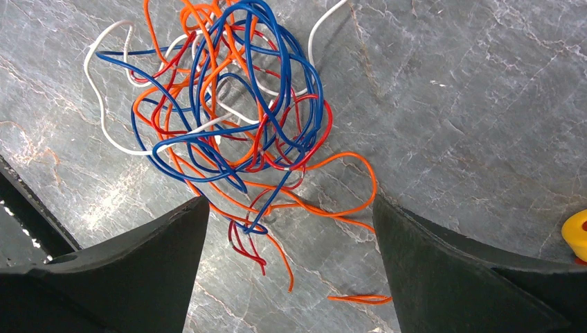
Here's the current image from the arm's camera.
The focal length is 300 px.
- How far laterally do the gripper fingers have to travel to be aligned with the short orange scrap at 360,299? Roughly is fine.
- Something like 44 millimeters right.
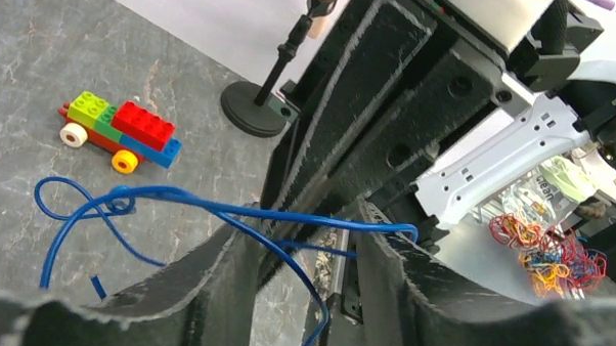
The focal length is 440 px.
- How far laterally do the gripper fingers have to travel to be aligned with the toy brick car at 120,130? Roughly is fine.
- Something like 218 millimeters left.
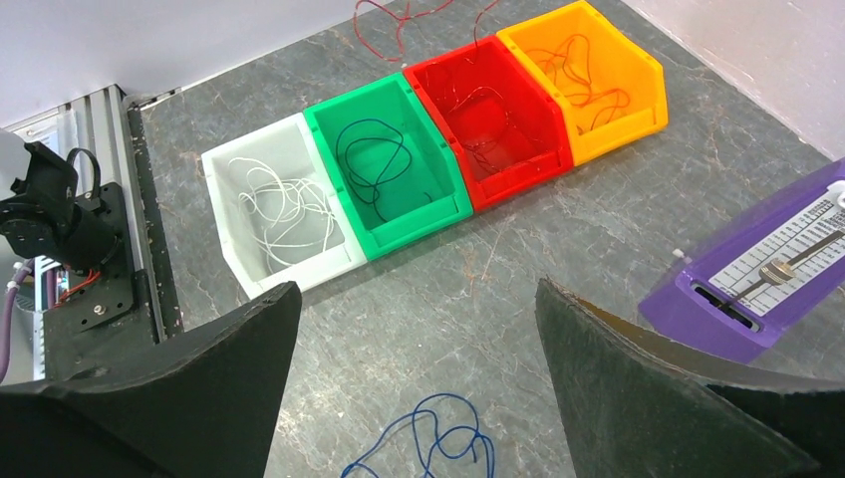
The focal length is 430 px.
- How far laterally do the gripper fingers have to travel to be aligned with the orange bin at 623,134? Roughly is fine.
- Something like 223 millimeters right.
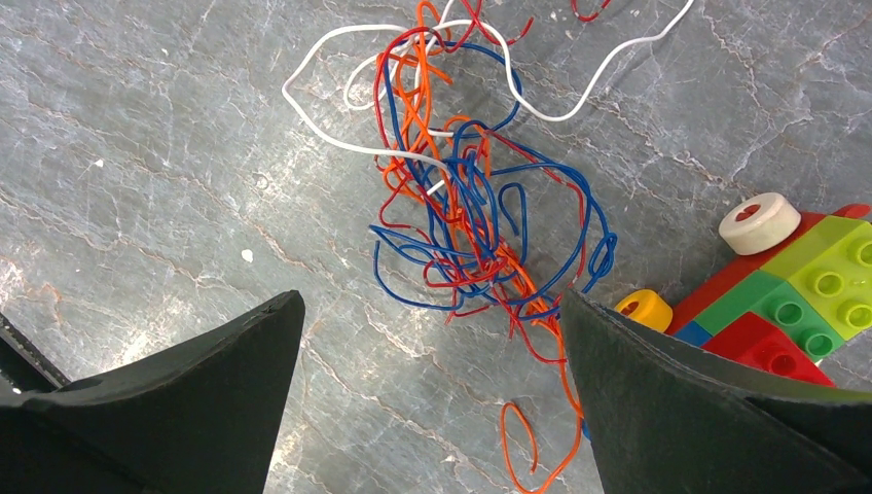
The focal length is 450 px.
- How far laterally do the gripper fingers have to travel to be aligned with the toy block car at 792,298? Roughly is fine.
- Something like 132 millimeters right.
